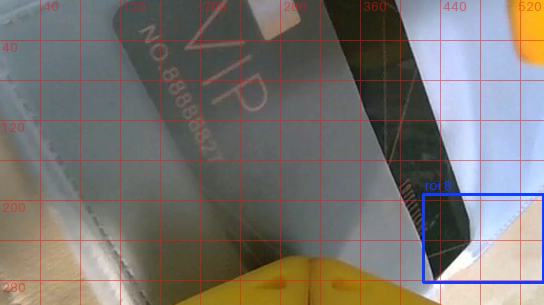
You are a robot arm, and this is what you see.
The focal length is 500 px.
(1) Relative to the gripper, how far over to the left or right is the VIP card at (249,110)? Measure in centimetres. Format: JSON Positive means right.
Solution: {"right_cm": -1.1}
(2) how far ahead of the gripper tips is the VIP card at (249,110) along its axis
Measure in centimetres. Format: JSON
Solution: {"result_cm": 1.6}
